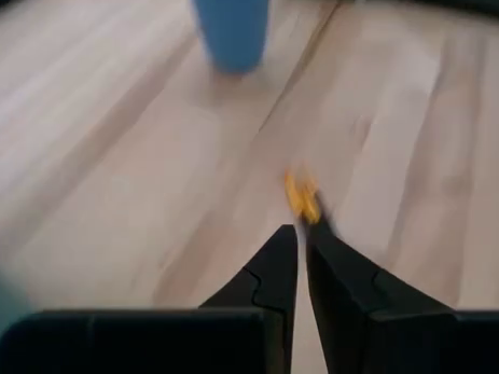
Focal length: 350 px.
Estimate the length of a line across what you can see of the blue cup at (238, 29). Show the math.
Real size ~ 6.2 cm
Edges: (201, 29), (266, 29)
Size in pixels = 266 - 201 = 65 px
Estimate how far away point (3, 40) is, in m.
0.400
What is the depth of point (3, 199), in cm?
27.4
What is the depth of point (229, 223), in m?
0.263
